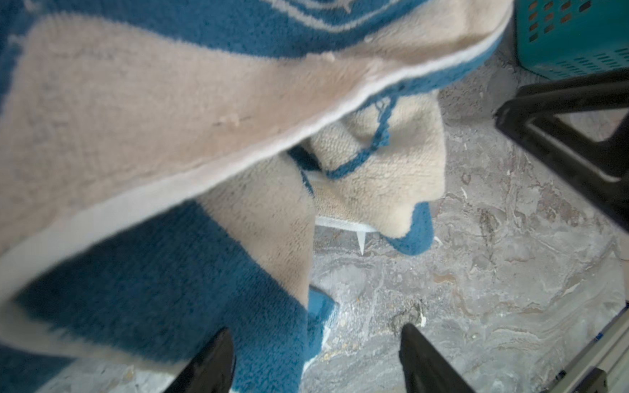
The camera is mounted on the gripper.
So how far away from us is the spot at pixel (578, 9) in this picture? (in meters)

0.225m

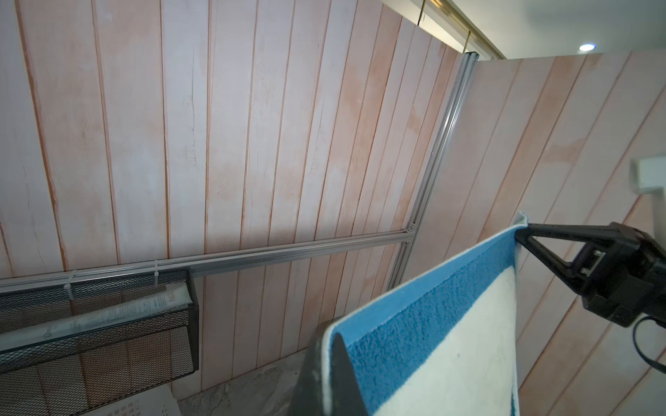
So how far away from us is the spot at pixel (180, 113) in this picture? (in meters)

0.392m

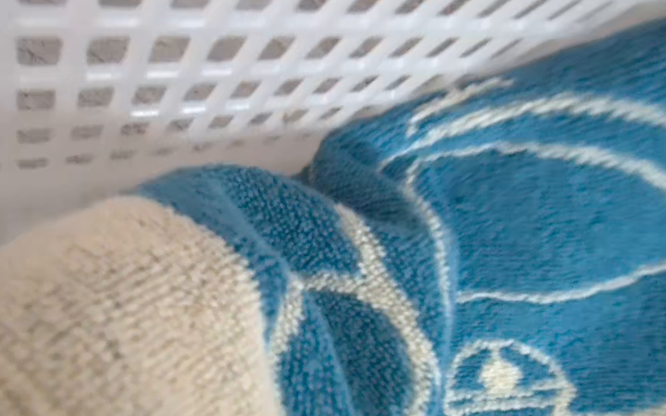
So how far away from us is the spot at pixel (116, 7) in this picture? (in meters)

0.081m

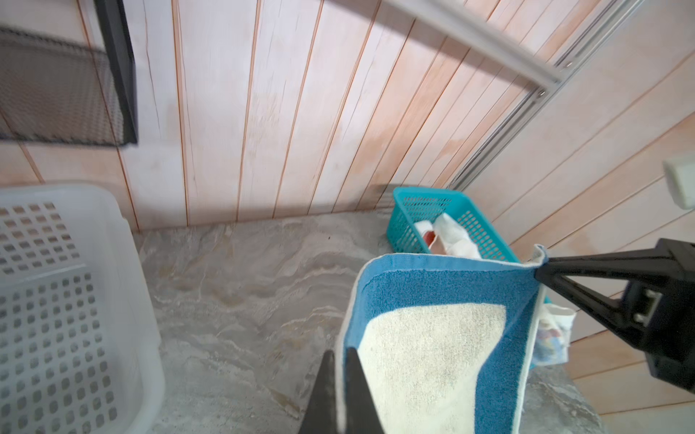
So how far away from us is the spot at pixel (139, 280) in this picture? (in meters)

0.244m

